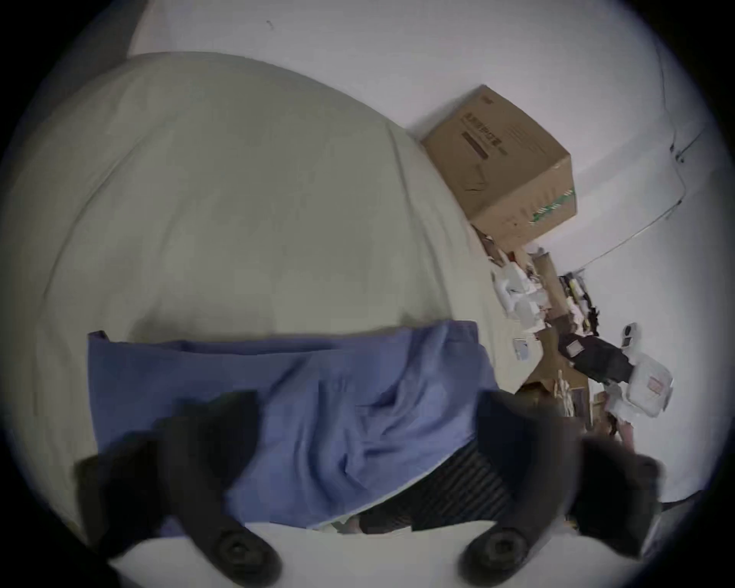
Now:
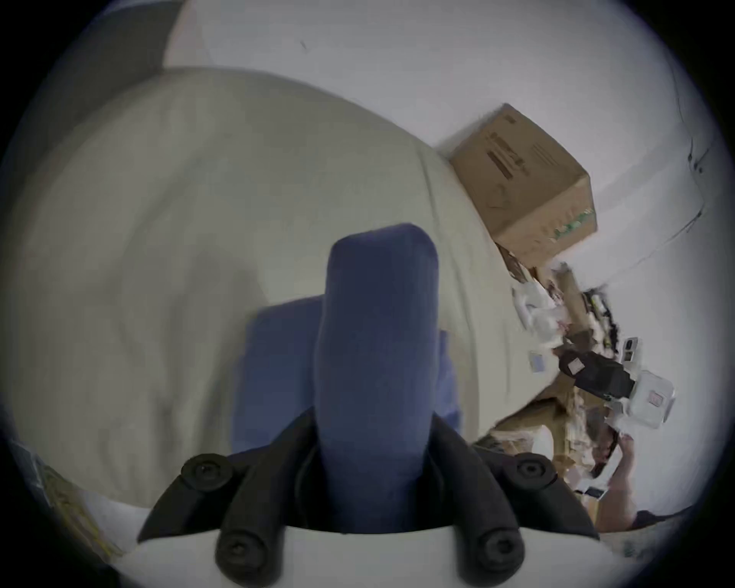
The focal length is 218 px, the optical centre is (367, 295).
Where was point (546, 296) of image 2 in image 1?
[527, 280]
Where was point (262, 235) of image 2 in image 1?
[196, 218]
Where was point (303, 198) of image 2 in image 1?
[250, 173]
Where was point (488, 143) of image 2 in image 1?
[463, 124]
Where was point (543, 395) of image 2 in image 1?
[526, 380]
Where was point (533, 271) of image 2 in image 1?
[511, 255]
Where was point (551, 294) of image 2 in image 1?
[530, 278]
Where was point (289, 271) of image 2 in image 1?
[225, 258]
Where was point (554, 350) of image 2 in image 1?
[536, 335]
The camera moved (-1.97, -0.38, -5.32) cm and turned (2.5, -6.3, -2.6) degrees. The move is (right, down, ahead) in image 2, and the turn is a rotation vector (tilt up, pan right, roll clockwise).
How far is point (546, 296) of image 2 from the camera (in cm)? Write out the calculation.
In image 1: (527, 280)
Lens distortion: too large to triangulate
Estimated depth: about 72.1 cm
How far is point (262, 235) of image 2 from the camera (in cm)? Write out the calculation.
In image 1: (196, 218)
Lens distortion: too large to triangulate
Estimated depth: about 23.6 cm
